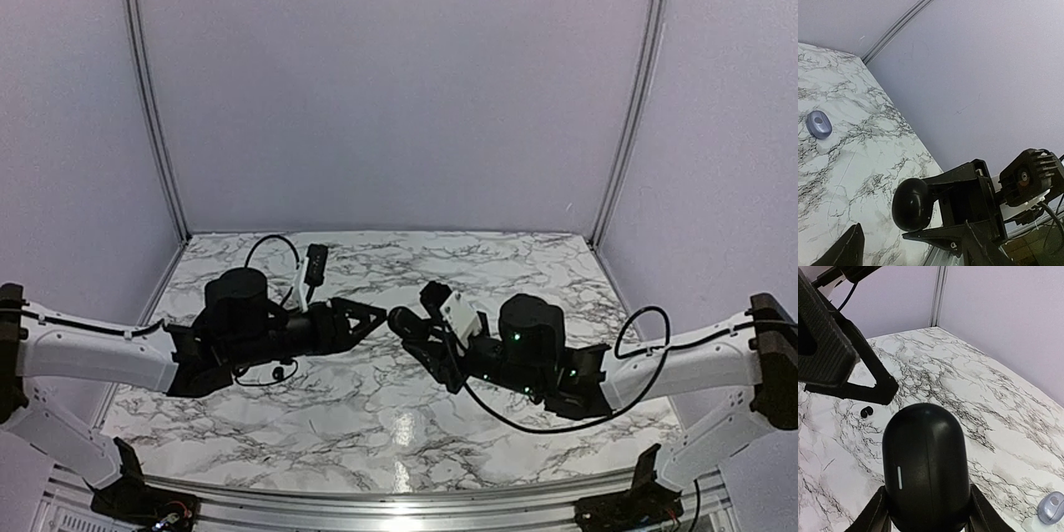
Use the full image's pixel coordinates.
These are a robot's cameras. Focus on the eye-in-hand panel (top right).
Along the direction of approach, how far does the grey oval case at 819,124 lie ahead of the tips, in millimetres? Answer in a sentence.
Looking down the gripper's axis, the fingertips are behind the grey oval case at 819,124 by 256 mm.
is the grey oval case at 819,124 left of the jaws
Yes
